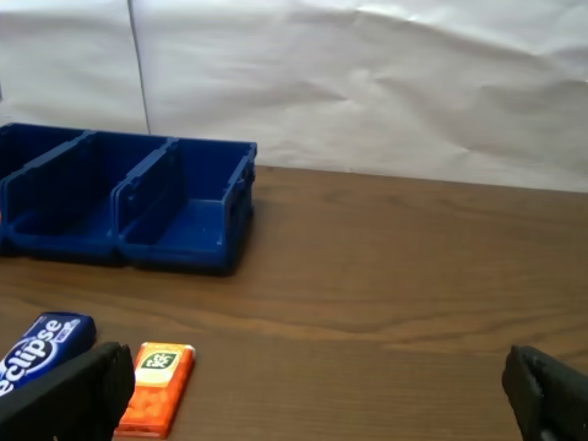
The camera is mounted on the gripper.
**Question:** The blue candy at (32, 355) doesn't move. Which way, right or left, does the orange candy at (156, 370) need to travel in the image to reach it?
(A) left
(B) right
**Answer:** (A)

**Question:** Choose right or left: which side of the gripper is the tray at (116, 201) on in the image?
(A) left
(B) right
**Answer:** (A)

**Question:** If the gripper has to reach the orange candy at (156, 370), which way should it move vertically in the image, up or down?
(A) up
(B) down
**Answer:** (B)

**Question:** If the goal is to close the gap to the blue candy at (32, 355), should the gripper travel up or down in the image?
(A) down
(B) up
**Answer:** (A)

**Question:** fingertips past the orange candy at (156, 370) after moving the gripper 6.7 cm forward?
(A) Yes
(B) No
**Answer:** (B)

